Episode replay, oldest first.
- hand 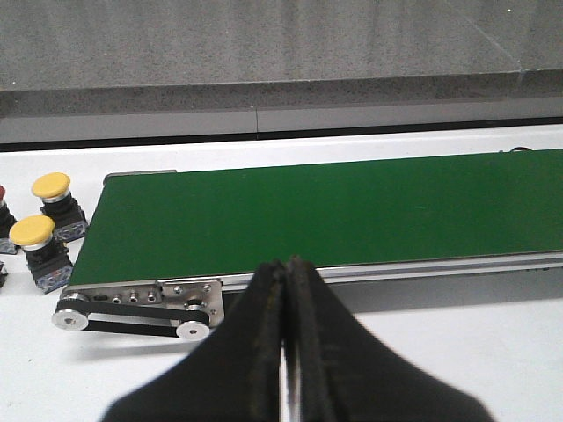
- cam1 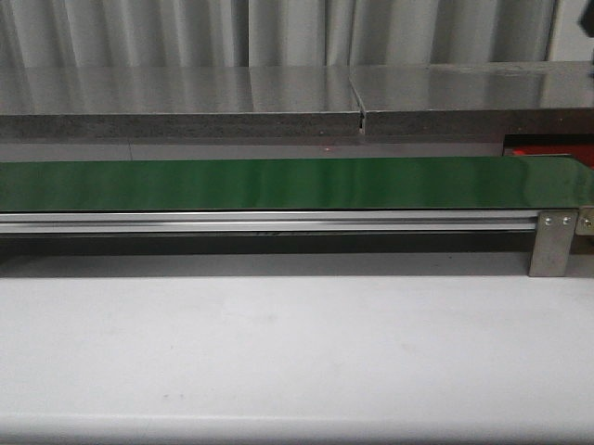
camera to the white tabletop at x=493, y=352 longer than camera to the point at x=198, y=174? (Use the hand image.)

No.

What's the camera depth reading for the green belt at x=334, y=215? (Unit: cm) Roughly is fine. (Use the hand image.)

I'd say 42 centimetres.

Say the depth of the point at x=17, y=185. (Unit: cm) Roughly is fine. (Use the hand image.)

58 centimetres or so.

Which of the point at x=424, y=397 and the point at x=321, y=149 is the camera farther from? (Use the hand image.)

I'd go with the point at x=321, y=149.

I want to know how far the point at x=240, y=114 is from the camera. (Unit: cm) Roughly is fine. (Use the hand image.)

Its depth is about 63 centimetres.

